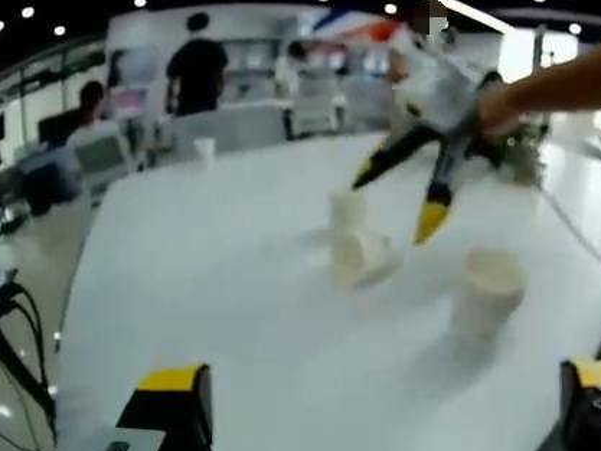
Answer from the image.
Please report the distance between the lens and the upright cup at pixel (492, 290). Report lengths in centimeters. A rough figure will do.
Roughly 23 centimeters

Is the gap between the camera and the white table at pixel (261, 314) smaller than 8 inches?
No

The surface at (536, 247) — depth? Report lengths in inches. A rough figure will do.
Roughly 18 inches

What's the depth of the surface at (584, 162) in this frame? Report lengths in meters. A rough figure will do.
Roughly 1.20 meters

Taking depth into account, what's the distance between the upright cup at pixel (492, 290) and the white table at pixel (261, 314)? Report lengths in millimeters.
Roughly 274 millimeters

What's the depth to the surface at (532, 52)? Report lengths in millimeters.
Roughly 4138 millimeters

